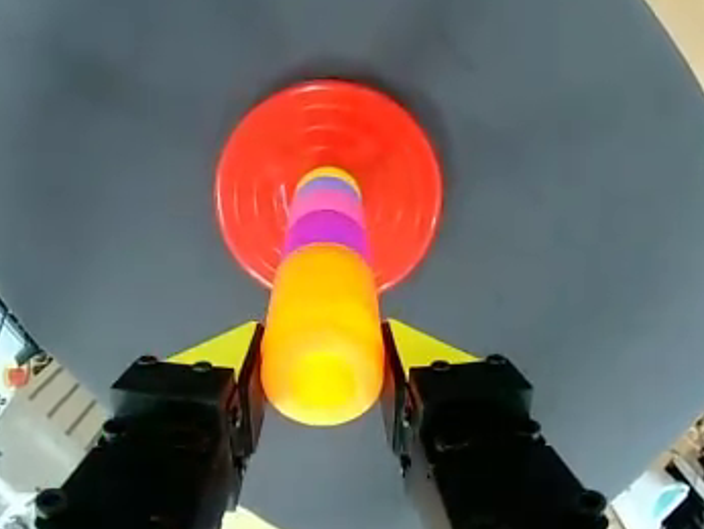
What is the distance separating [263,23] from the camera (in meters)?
0.283

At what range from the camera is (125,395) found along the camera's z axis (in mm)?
71

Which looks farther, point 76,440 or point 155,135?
point 76,440

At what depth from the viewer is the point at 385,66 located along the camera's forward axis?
0.970 feet

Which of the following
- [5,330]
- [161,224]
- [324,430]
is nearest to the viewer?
[161,224]

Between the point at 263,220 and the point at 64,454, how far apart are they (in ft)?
1.604

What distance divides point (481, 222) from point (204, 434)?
0.995ft

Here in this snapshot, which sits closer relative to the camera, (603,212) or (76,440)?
(603,212)

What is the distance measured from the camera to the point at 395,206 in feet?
1.015

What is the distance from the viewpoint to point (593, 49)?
29.0 centimetres

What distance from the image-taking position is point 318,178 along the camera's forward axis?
0.901 ft

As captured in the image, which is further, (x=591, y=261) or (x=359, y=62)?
(x=591, y=261)

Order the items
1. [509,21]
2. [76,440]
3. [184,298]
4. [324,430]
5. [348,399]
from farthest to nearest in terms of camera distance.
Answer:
1. [76,440]
2. [324,430]
3. [184,298]
4. [509,21]
5. [348,399]

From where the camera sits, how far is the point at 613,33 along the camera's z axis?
28.5 centimetres

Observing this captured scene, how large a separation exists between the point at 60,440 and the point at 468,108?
2.164ft

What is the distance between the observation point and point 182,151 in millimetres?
314

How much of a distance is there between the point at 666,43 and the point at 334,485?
55.8 cm

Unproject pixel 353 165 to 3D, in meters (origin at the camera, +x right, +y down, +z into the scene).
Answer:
(0.001, -0.070, 0.299)

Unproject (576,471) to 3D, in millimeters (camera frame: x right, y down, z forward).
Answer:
(274, 273, 441)

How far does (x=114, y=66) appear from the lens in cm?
28.9

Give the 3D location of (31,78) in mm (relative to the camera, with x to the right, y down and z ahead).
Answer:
(-297, -154, 287)

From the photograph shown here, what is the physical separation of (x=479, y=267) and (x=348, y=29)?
0.218 metres

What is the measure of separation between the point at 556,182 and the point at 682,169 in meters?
0.156
